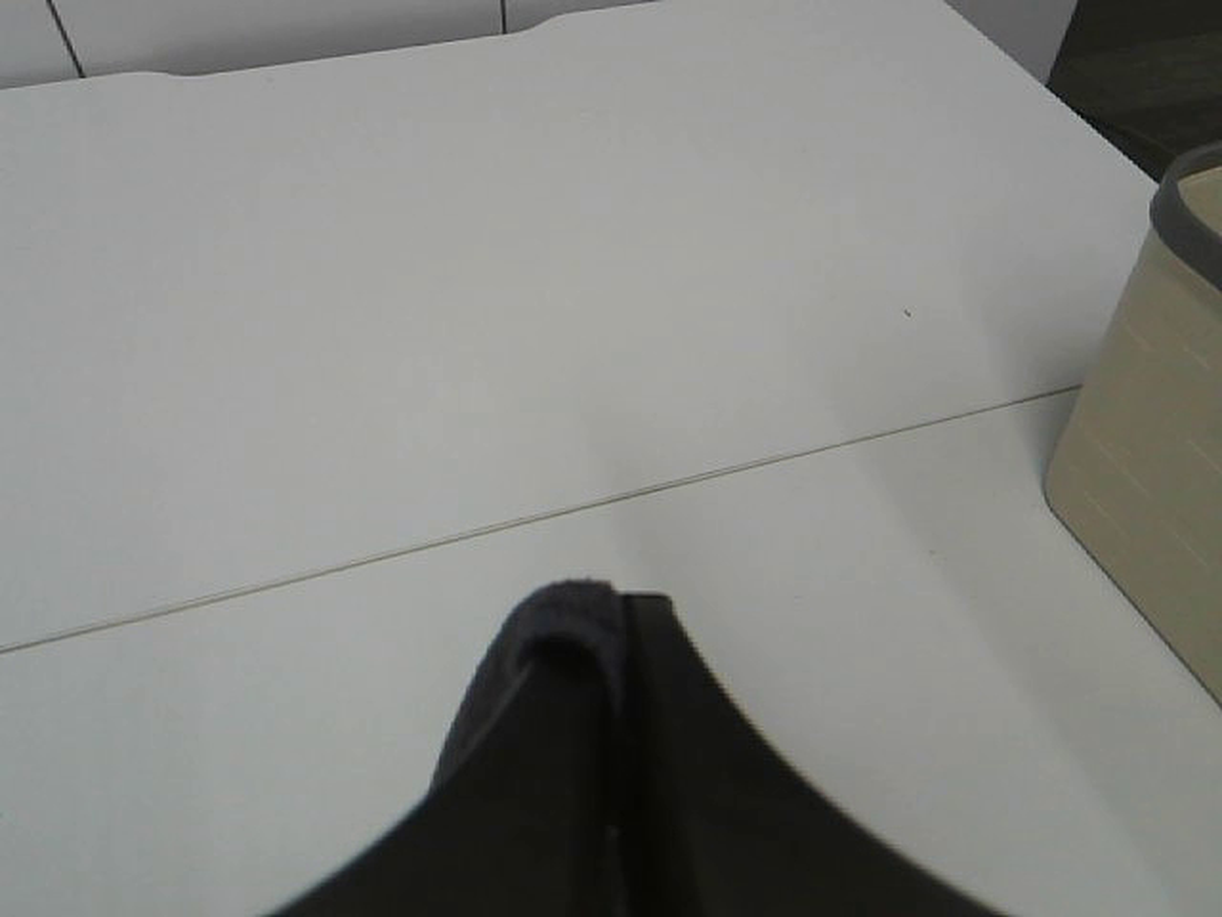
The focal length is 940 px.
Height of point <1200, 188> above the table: 7.5in.
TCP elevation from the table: 13.5in.
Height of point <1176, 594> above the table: 1.3in.
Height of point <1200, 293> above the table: 7.0in.
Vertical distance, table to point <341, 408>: 0.0in.
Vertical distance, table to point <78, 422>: 0.0in.
